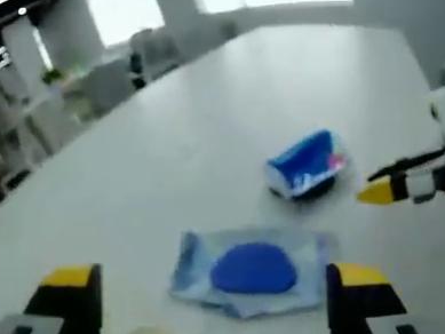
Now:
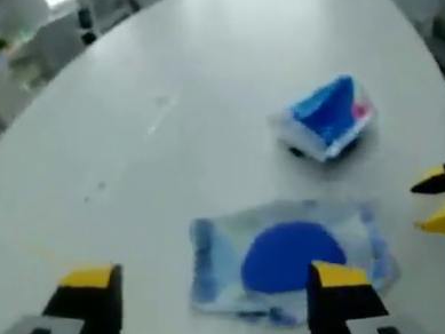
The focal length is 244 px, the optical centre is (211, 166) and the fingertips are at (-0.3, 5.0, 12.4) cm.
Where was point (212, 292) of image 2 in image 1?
[186, 284]
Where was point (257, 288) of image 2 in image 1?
[220, 287]
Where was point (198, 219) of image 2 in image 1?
[188, 232]
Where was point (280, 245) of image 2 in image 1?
[245, 259]
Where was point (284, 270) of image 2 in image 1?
[243, 277]
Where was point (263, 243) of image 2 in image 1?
[232, 255]
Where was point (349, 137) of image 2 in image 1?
[316, 181]
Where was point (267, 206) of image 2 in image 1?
[241, 229]
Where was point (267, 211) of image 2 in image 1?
[240, 232]
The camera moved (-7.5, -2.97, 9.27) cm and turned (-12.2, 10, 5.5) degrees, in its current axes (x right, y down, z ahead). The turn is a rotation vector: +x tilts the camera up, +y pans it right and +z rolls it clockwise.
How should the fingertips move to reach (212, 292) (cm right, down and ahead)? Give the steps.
Match in image 1: (186, 284)
Lens distortion: noticeable, but triangulation still works here
Without the rotation = (186, 284) rotated by (12.2, -10, -5.5) degrees = (154, 231)
Shift in y = 231 - 292 = -61 px
Pixels from centre = 231 - 166 = 65 px
Depth = (focal length · move down - pixels from centre · move ahead) / shift = (244 · (-2.97) - 65 · 9.27) / (-61) = (-724.68 - 602.55) / (-61) = -1327.23 / (-61) = 21.8 cm
Right of the camera ≈ 0.1 cm
Down from the camera ≈ 12.5 cm
From the fingertips = (right, down, depth) - fingertips = (0.1, 12.5, 21.8) - (-0.3, 5.0, 12.4) = (0.4, 7.5, 9.4) cm
Between the fingers? no
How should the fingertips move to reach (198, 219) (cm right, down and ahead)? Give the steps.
Match in image 1: (188, 232)
Lens distortion: small
Without the rotation = (188, 232) rotated by (12.2, -10, -5.5) degrees = (149, 184)
Shift in x = 149 - 198 = -49 px
Pixels from centre = 149 - 211 = -62 px
Depth = (focal length · move right - pixels from centre · move ahead) / shift = (244 · (-7.5) - (-62) · 9.27) / (-49) = (-1830 - (-574.74)) / (-49) = -1255.26 / (-49) = 25.6 cm
Right of the camera = (x - centre x) · depth / focal length = (198 - 211) · 25.6 / 244 = -1.4 cm
Down from the camera = (y - centre y) · depth / focal length = (219 - 166) · 25.6 / 244 = 5.6 cm
From the fingertips = (right, down, depth) - fingertips = (-1.4, 5.6, 25.6) - (-0.3, 5.0, 12.4) = (-1.1, 0.6, 13.2) cm
Between the fingers? no
